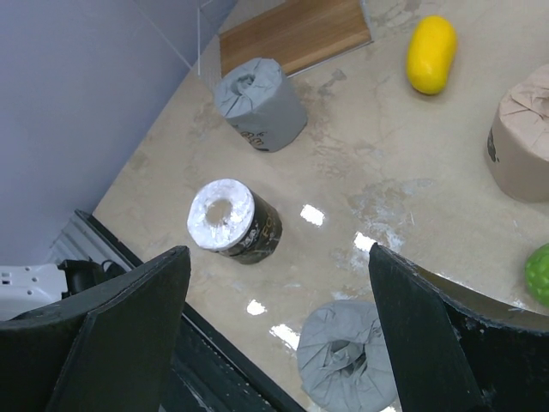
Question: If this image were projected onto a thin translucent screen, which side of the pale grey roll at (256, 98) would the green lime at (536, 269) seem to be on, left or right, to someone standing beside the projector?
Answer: Right

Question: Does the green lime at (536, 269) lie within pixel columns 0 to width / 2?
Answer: No

